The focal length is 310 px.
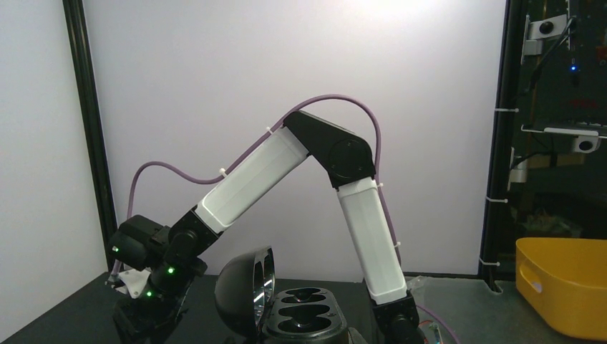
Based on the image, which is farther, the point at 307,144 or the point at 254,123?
the point at 254,123

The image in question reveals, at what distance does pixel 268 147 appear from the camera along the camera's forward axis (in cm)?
41.3

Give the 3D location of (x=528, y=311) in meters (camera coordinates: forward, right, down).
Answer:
(0.647, 0.467, 0.287)

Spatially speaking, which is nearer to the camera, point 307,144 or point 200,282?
point 307,144

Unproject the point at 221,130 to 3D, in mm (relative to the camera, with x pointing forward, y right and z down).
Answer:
(797, -216, -113)

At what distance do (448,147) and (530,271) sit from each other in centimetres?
31.1

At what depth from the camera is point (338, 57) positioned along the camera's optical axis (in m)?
0.724

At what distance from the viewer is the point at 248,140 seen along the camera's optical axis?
0.794 metres

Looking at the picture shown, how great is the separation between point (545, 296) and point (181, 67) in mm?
939

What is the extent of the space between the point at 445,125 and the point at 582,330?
46.4 cm

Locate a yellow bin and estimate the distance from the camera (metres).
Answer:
(565,287), 0.549 metres

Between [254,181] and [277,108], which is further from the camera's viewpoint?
[277,108]

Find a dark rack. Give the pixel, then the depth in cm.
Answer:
(555, 107), 65.2 cm

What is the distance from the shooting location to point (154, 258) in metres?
0.455

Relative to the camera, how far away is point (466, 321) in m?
0.623

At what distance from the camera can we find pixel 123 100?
2.661 feet

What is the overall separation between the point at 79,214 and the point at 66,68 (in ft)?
1.197

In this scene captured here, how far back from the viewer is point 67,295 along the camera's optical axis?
2.511 feet

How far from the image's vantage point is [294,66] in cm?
74.0
